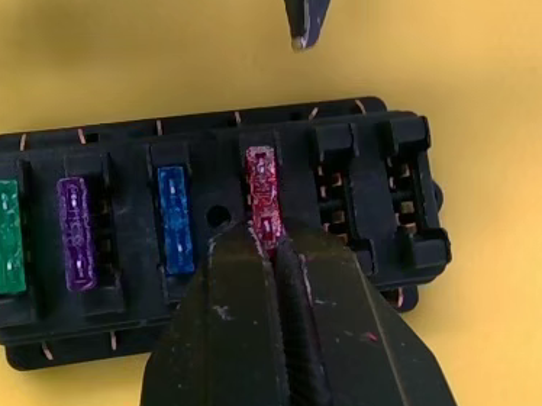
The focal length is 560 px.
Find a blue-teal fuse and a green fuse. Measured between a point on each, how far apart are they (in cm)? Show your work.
Blue-teal fuse: pixel (173, 181), depth ≈ 11.6 cm
Green fuse: pixel (5, 192), depth ≈ 11.3 cm
Gap in the image plane ≈ 3.4 cm
Depth gap = 11.6 − 11.3 = 0.3 cm
Distance = √(gap in the image plane² + depth gap²) = √(3.4² + 0.3²) = 3.4 cm
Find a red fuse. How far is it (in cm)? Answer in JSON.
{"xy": [260, 157], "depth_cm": 11.5}
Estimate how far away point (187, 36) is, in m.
0.143
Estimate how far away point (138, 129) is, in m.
0.130
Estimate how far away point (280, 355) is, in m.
0.063
